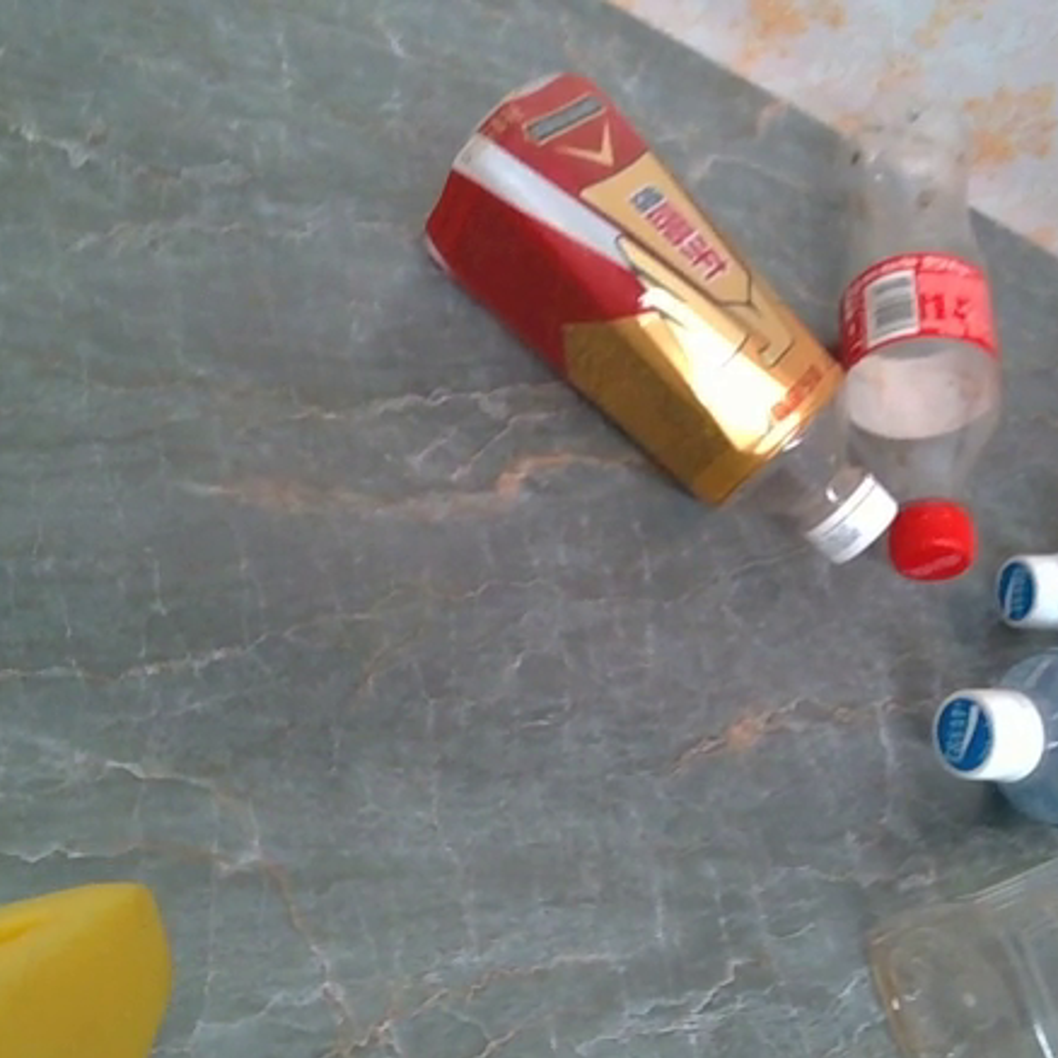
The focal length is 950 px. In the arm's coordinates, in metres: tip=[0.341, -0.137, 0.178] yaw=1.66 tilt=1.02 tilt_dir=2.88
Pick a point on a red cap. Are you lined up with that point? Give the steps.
Red cap: at (933, 530)
Where the gripper would land if it went straight down: (295, 1012)
Offset right in the image: about 0.186 m
Offset up in the image: about 0.158 m
Image right, in the arm's axes = (cos(yaw), sin(yaw)) = (cos(1.66), sin(1.66)) = (-0.089, 0.996)
Image up, in the arm's axes = (-sin(yaw), cos(yaw)) = (-0.996, -0.089)
Move = offset right * image right + offset up * image up = 0.186 * (-0.089, 0.996) + 0.158 * (-0.996, -0.089) = (-0.174, 0.171) m
Goal = tip + move = (0.341, -0.137) + (-0.174, 0.171) = (0.167, 0.034) m
Length of the move = sqrt((-0.174)^2 + 0.171^2) = 0.244 m
Lined up (within 0.02 m)? 0.244 >= 0.02, so no
